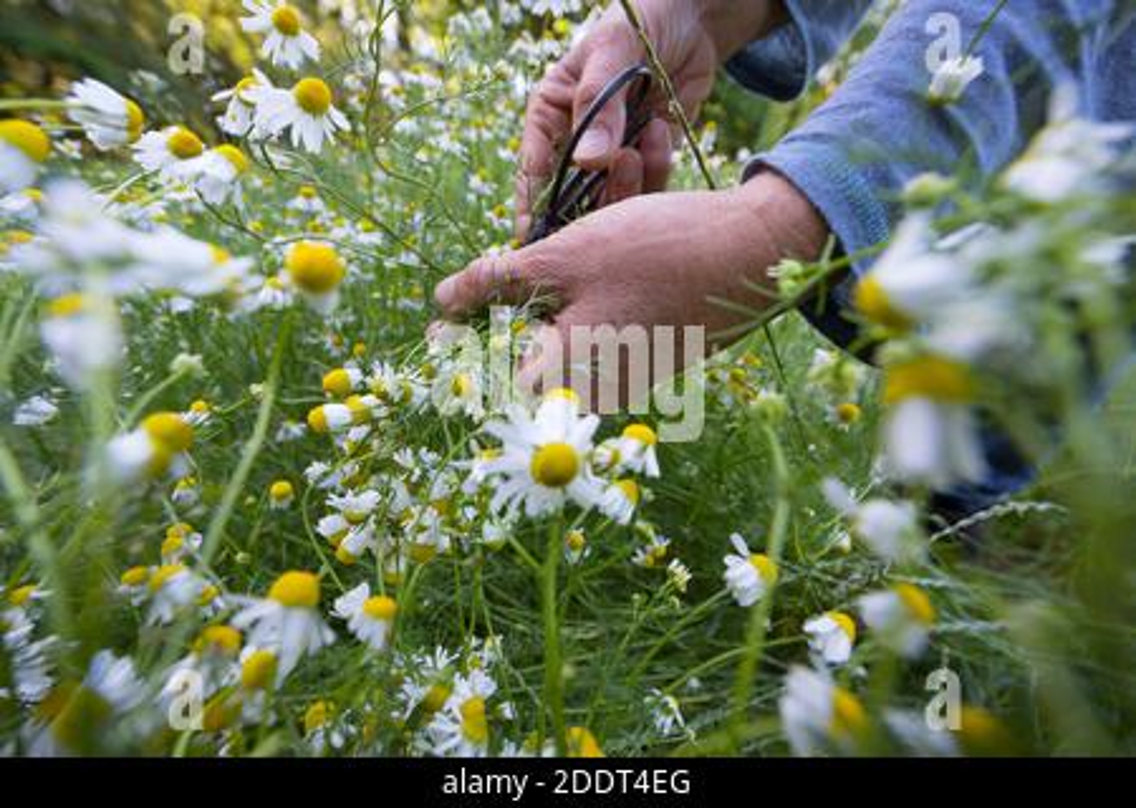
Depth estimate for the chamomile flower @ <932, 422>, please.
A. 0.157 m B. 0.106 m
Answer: A
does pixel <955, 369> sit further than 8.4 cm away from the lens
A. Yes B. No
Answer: A
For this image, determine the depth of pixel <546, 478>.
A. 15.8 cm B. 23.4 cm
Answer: B
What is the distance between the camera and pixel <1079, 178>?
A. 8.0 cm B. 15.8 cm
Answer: B
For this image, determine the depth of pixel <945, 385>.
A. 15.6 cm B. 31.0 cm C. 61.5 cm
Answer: A
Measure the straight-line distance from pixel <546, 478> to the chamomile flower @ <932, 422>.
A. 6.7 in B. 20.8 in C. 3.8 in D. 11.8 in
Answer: C
